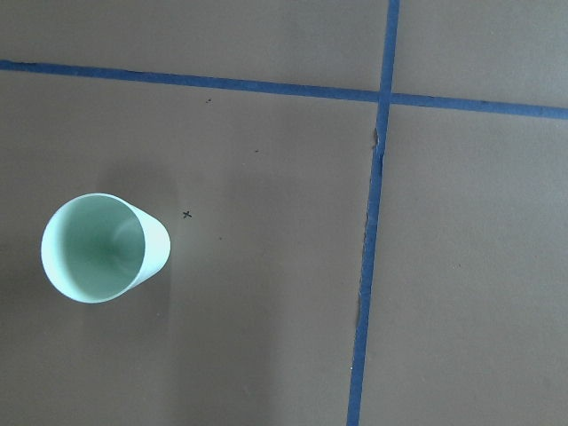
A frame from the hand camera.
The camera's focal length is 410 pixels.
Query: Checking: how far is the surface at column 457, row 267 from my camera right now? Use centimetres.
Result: 35.6cm.
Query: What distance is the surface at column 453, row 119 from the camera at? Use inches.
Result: The camera is 14.3in from the surface at column 453, row 119.
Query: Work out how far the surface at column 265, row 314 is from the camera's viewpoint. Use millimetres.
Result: 360mm, roughly.
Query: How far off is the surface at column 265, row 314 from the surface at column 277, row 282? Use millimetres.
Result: Around 30mm.
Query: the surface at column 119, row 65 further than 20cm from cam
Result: yes
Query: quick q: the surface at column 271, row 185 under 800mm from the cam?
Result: yes
